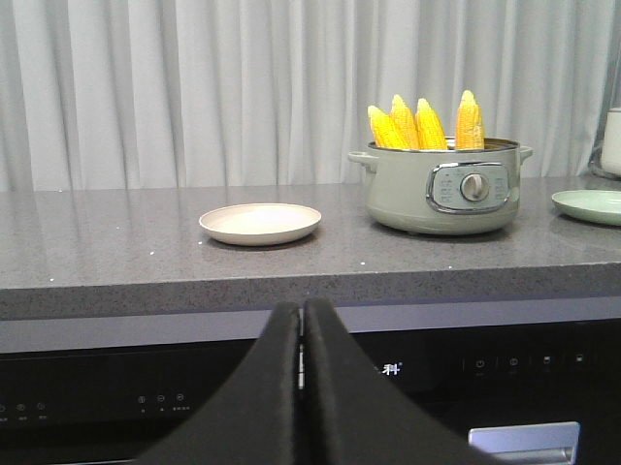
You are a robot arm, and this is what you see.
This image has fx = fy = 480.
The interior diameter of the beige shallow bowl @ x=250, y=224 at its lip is 183 mm.
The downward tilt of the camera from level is 17°.
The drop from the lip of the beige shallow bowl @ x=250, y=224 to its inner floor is 21 mm.
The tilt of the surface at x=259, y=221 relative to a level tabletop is 5°.
